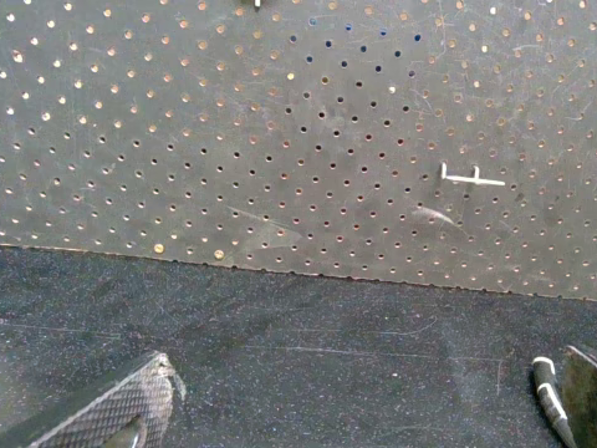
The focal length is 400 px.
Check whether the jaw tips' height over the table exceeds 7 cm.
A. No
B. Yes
B.
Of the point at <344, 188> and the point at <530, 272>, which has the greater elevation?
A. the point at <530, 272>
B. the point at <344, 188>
B.
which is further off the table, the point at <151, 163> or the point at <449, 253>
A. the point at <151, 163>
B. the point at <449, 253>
A.
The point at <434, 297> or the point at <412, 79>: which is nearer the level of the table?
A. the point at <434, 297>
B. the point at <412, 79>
A.
